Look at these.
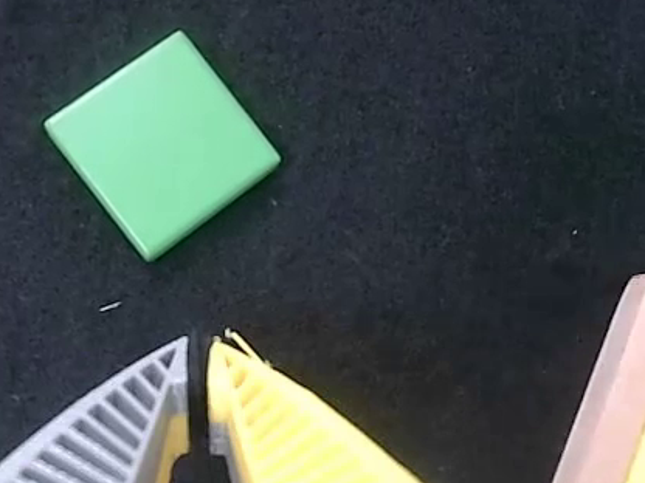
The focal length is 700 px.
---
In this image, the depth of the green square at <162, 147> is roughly 5.6 inches.
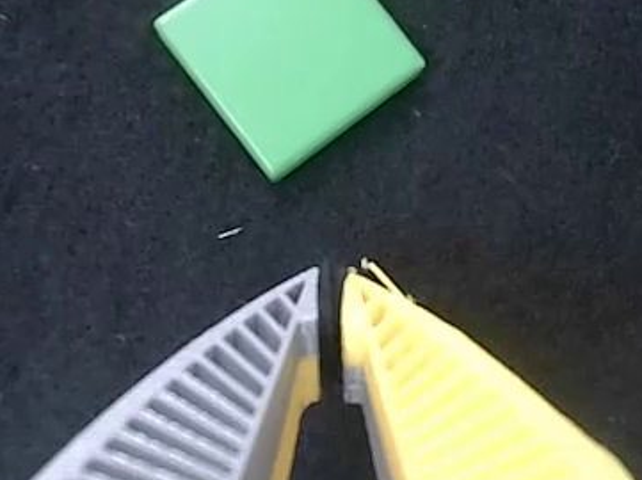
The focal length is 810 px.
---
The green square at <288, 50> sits 5.6 inches from the camera.
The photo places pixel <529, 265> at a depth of 5.9 inches.
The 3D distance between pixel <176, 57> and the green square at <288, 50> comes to 0.8 inches.
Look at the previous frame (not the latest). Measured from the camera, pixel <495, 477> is 6.1 inches away.
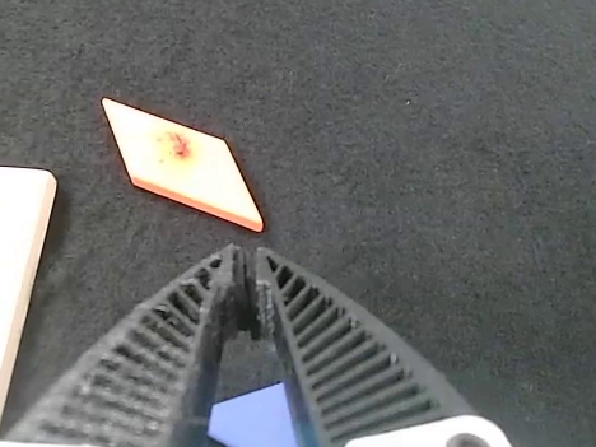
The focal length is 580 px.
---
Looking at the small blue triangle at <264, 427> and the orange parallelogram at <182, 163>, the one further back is the orange parallelogram.
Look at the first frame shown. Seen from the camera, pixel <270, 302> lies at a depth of 5.9 inches.
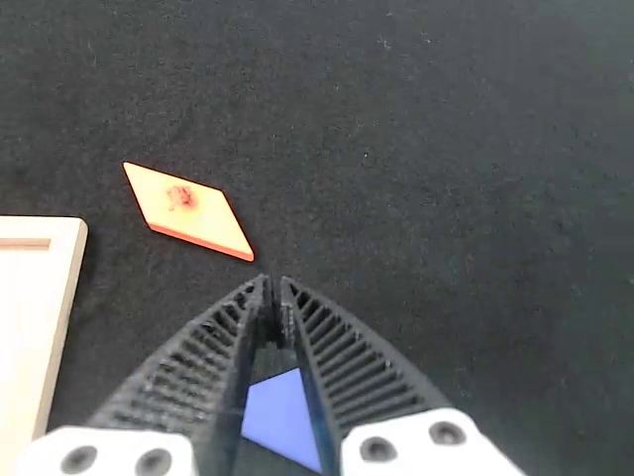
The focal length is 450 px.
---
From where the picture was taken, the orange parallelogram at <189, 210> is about 7.8 inches away.
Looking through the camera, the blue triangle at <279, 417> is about 6.4 inches away.
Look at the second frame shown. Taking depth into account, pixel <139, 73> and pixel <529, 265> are 3.2 inches apart.
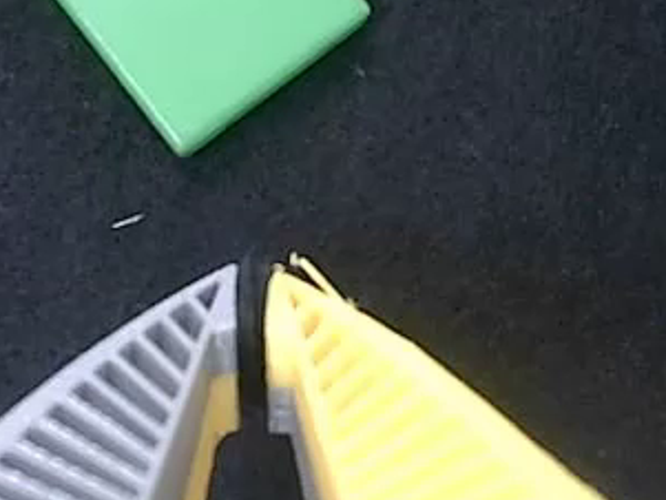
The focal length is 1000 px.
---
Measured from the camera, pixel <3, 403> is 5.7 inches away.
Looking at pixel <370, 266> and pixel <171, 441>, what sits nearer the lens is pixel <171, 441>.
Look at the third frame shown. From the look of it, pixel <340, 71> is 9.2 inches from the camera.
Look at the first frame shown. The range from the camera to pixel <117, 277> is 5.6 inches.
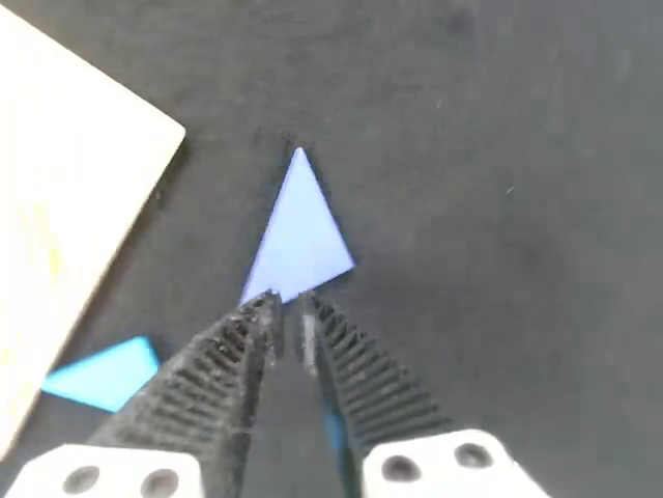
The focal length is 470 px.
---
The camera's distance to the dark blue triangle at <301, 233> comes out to 6.9 inches.
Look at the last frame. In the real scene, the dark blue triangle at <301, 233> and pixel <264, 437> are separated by 3.0 inches, point to point.
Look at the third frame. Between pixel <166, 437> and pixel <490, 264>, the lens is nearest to pixel <166, 437>.
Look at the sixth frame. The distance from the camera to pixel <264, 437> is 6.9 inches.
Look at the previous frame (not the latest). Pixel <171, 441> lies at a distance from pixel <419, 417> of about 1.0 inches.
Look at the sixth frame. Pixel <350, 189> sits 7.2 inches from the camera.
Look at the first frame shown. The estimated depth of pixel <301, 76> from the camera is 6.2 inches.
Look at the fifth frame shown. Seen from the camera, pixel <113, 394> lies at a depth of 4.2 inches.
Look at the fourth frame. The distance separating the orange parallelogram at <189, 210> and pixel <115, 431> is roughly 5.1 inches.
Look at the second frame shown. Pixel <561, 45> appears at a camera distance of 6.0 inches.
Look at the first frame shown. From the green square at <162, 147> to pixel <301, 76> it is 1.4 inches.
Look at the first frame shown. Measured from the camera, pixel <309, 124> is 6.2 inches away.
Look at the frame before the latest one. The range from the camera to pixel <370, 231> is 5.9 inches.
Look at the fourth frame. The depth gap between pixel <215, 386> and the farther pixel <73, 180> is 4.7 inches.
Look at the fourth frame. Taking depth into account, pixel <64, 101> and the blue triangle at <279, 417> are 7.5 inches apart.
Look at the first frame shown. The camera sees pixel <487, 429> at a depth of 6.1 inches.
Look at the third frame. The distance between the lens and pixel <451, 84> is 9.2 inches.
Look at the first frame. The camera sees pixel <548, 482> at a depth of 6.2 inches.
